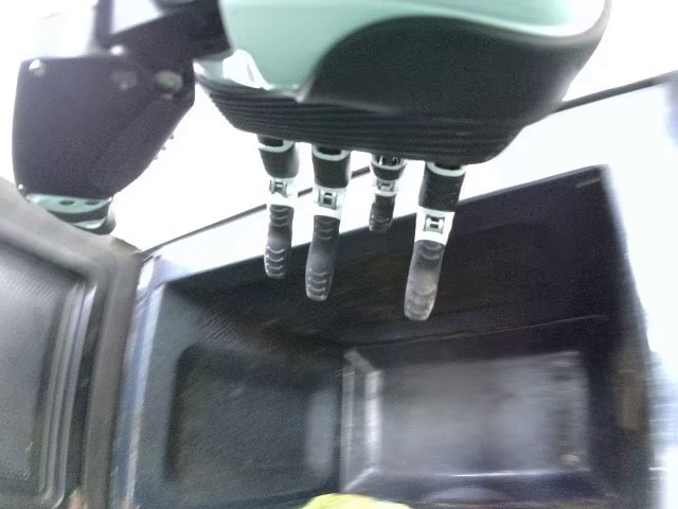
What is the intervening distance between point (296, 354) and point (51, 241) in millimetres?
247

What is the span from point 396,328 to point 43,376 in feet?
1.005

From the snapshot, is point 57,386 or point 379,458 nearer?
point 57,386

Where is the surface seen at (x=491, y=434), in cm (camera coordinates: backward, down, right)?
(-33.8, 20.4, 13.6)

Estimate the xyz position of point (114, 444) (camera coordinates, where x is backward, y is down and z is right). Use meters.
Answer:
(-0.204, 0.145, -0.160)

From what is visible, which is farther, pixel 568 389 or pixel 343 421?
pixel 343 421

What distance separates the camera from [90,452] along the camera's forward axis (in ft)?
0.619

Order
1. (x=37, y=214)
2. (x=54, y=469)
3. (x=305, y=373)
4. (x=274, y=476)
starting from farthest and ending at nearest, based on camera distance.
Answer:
(x=305, y=373) → (x=274, y=476) → (x=37, y=214) → (x=54, y=469)

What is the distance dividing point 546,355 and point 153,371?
13.48 inches

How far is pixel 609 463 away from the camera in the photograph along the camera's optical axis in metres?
0.250

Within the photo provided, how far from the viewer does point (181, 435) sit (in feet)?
0.791

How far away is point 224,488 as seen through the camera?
25.5 cm

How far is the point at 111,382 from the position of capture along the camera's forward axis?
0.721ft

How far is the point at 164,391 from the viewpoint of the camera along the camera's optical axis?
24.2cm

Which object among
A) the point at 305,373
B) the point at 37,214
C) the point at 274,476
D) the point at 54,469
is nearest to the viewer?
the point at 54,469

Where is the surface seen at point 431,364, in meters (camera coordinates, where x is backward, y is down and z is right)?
(-0.400, 0.146, 0.084)

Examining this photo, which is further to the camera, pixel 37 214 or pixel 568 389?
pixel 568 389

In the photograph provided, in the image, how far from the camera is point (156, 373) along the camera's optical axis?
0.786ft

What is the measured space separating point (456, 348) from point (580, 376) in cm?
13.0

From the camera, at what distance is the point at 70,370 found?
0.205m

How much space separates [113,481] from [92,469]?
1.7 centimetres

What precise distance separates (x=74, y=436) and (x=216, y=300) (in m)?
0.146

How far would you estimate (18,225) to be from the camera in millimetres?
198
